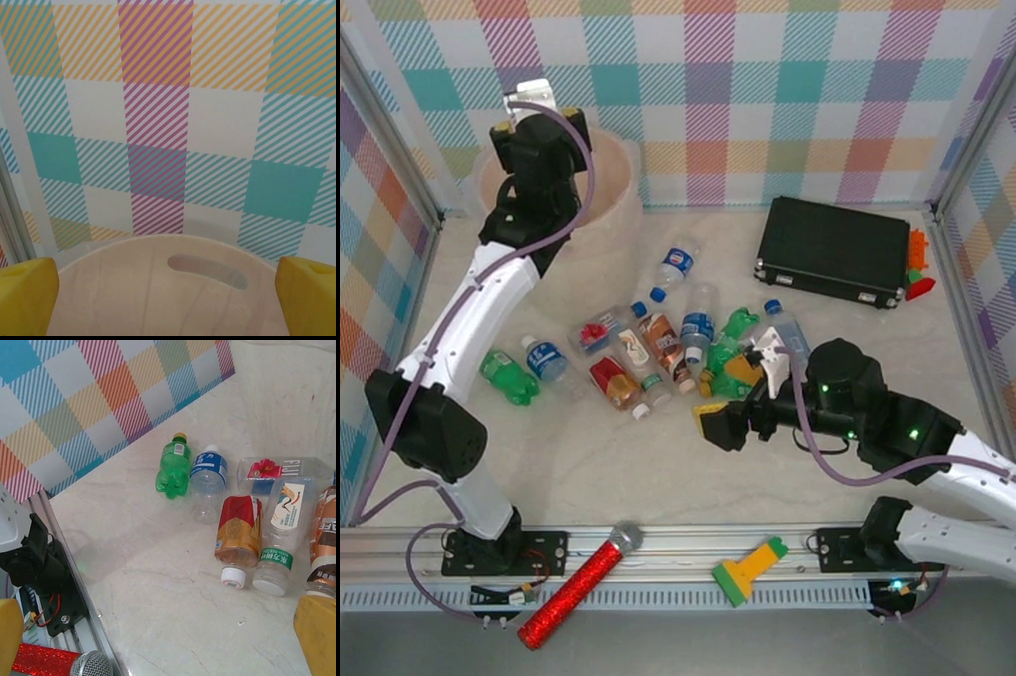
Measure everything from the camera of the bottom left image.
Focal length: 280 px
Operator: the depth at the green bottle at (173, 467)? Answer in centimeters. Tell me briefly.
Robot: Estimated at 50.8 centimeters.
Operator: Would the gripper have to move left or right to meet the red-labelled bottle at (239, 535)? Tell me briefly.
Robot: Right, judging by the image.
Operator: the depth at the red-labelled bottle at (239, 535)? Answer in centimeters. Tell me briefly.
Robot: Somewhere near 36.9 centimeters.
Operator: Estimate how far the green bottle at (173, 467) sits to the left or right of the gripper tips. Answer in centimeters. Tell me briefly.
Robot: Probably 3.3 centimeters to the right.
